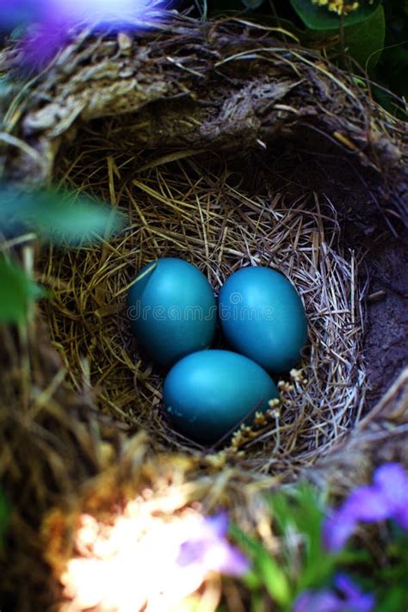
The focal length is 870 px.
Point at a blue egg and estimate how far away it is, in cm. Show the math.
Position in the image: (215, 393)
Edges: (165, 407), (271, 379)
Size in the image = sqrt((271 - 165)**2 + (407 - 379)**2) = 110 px
True size ~ 2.9 cm
Distance = focal length * true size / size in the image = 870 * 2.9 / 110 = 22.9 cm
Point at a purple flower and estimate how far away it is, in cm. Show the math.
Position in the image: (213, 548)
Edges: (190, 538), (248, 569)
Size in the image = sqrt((248 - 190)**2 + (569 - 538)**2) = 66 px
True size ~ 1.3 cm
Distance = focal length * true size / size in the image = 870 * 1.3 / 66 = 17.1 cm
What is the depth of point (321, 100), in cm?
23.1
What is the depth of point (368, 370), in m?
0.247
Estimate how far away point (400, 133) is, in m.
0.237
